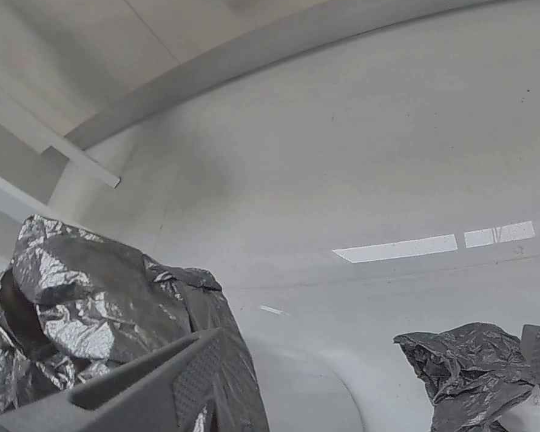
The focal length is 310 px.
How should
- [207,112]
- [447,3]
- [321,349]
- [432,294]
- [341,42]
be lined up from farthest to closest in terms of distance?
[207,112] → [341,42] → [447,3] → [321,349] → [432,294]

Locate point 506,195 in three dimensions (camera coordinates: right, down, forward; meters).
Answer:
(0.235, -0.016, 0.256)

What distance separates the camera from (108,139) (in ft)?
3.190

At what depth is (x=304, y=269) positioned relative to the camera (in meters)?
0.364

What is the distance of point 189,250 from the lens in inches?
19.60

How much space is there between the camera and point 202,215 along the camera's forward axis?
51.5cm

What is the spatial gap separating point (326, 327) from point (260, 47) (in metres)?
0.522

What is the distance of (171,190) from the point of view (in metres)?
0.606

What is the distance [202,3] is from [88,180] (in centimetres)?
65.5

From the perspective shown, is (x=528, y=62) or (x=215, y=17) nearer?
(x=528, y=62)

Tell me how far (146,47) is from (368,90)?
1.476 feet

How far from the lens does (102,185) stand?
0.826 meters

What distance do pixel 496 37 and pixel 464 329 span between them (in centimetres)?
42.4

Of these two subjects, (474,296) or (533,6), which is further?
(533,6)

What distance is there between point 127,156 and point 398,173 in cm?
70.8

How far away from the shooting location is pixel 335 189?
388 millimetres

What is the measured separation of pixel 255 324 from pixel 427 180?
0.260 meters

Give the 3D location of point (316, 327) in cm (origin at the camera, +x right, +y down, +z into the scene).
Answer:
(4.5, 11.8, 32.5)

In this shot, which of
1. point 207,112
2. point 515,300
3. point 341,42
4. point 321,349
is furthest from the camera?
point 207,112

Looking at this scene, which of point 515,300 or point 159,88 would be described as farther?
point 159,88

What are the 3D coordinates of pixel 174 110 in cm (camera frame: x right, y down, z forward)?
(-24.9, -25.5, 78.0)

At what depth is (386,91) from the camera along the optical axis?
411mm

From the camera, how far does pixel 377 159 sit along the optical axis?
0.369 meters
